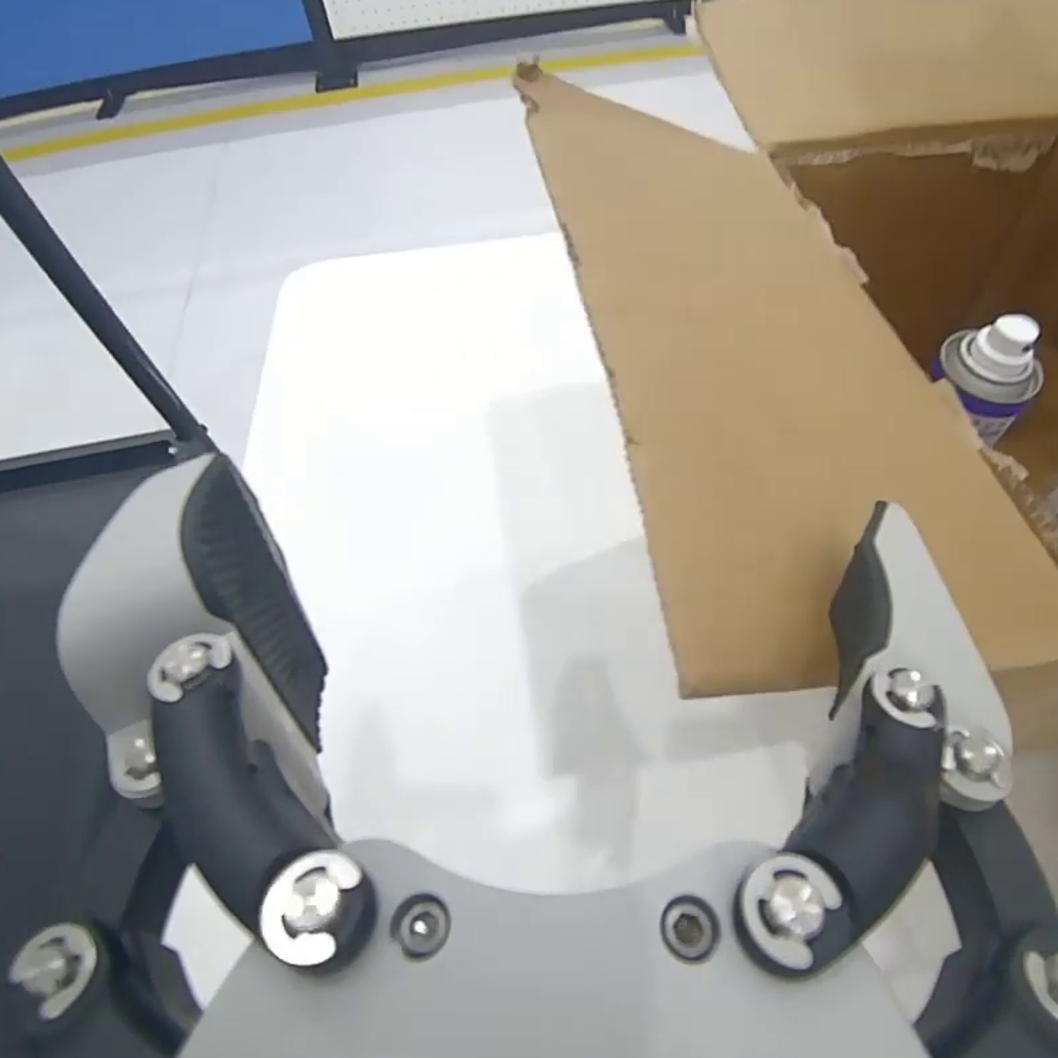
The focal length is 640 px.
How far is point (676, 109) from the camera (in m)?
1.826
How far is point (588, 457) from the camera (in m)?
0.385
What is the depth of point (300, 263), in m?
1.487
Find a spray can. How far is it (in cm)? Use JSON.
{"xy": [990, 364], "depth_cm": 26.6}
